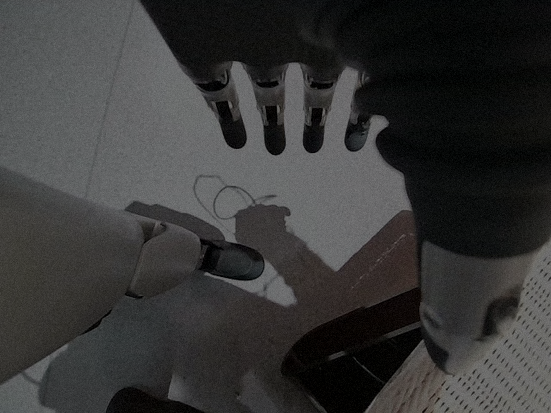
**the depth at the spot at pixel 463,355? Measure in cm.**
9.2 cm

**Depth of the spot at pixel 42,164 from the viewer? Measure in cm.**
48.8 cm

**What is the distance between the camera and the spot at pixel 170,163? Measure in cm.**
52.7 cm

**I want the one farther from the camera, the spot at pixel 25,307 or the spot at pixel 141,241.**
The spot at pixel 141,241

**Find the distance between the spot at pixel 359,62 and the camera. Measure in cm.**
6.0 cm

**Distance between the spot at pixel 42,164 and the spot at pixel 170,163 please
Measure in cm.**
22.0 cm

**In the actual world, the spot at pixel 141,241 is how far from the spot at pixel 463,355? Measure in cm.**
23.1 cm

